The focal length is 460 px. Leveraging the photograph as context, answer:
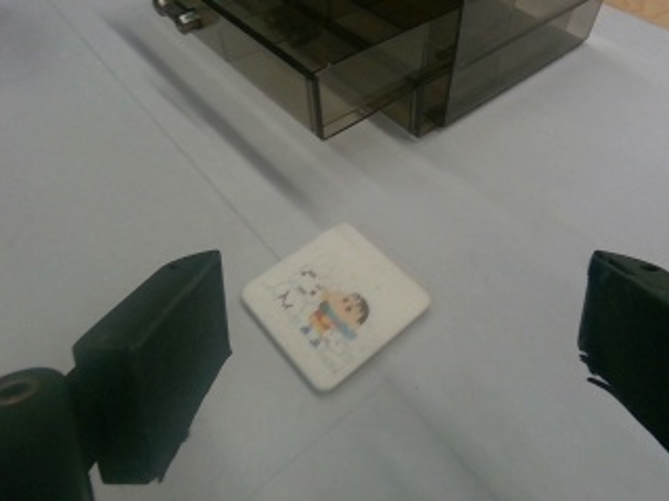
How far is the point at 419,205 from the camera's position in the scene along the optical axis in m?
0.21

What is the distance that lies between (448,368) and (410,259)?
0.05 meters

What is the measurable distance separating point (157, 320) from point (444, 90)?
0.19 metres

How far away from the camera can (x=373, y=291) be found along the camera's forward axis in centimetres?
18.3

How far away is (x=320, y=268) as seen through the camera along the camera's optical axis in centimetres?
19.0

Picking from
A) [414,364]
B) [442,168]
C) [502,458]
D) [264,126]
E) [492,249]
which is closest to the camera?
[502,458]

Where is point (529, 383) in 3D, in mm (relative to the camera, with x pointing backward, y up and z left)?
(-163, -49, -72)

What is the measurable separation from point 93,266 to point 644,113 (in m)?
0.29

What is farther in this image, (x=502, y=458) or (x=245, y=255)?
(x=245, y=255)

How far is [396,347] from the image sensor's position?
17.5 cm

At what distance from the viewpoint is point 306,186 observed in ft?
0.74

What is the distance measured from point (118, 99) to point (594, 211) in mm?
274

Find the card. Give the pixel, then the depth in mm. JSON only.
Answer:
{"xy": [335, 303], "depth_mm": 180}

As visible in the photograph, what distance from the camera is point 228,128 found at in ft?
0.84

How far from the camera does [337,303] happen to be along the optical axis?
0.18m

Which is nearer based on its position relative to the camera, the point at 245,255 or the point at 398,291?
the point at 398,291

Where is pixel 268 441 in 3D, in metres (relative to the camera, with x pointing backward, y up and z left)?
(-0.160, -0.067, 0.023)

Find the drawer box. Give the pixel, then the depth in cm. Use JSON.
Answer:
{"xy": [391, 49], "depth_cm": 18.6}

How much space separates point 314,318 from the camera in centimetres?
17.7
